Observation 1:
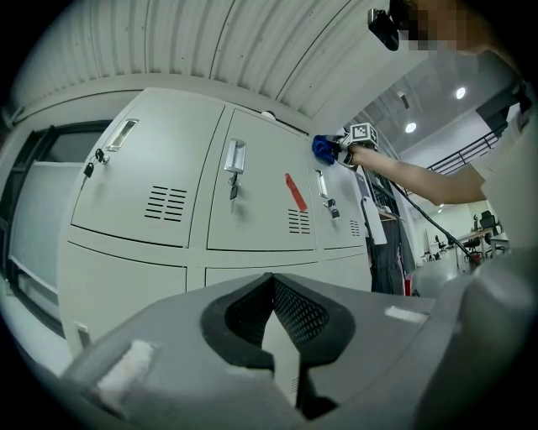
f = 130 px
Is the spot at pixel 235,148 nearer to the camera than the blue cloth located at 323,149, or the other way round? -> The spot at pixel 235,148.
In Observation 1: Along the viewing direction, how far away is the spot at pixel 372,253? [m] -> Approximately 0.84 metres.
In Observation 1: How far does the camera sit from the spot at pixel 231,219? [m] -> Approximately 0.23 metres.
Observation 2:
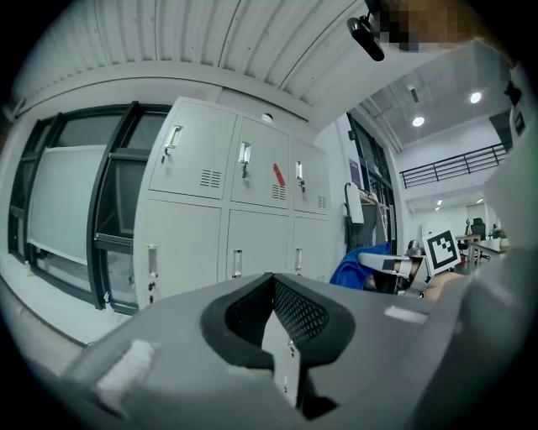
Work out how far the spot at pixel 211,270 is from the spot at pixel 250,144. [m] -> Approximately 0.52 metres.
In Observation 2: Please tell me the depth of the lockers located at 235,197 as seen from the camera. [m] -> Approximately 0.46 metres.
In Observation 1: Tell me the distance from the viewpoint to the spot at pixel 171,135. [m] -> Approximately 0.21 metres.
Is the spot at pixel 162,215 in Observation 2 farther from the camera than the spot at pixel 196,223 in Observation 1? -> Yes.
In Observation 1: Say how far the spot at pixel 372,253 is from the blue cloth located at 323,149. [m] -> Approximately 0.93 metres.
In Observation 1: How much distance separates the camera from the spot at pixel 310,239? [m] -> Approximately 0.31 metres.
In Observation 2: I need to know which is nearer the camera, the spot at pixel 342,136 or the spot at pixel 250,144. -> The spot at pixel 250,144.
